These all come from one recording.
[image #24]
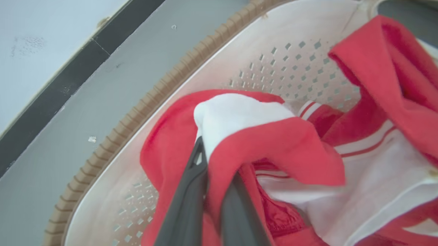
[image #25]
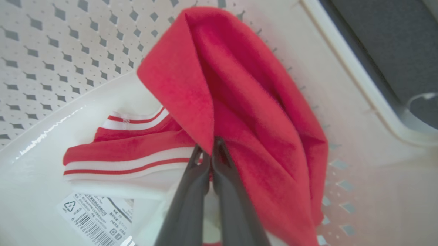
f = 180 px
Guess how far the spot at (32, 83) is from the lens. 4.6 inches
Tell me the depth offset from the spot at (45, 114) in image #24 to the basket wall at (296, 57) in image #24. -6.3 inches
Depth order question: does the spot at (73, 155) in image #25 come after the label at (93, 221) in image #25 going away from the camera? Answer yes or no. no
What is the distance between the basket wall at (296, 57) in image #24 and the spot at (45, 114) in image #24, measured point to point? 17.3 inches
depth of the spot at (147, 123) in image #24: 5.2 inches
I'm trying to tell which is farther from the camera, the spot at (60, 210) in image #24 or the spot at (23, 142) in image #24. the spot at (23, 142) in image #24
